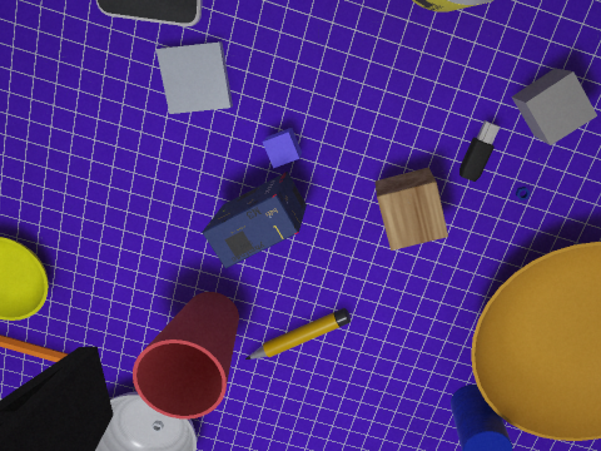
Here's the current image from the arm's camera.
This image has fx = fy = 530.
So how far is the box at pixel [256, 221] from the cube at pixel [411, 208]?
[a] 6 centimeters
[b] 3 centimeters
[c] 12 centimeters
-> c
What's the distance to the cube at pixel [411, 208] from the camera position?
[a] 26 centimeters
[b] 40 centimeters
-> b
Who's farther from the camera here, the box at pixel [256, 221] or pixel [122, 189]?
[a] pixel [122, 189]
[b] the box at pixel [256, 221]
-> a
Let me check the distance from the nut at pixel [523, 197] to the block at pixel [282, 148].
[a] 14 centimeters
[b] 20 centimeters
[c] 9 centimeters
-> b
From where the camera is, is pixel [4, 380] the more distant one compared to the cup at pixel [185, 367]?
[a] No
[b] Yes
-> b
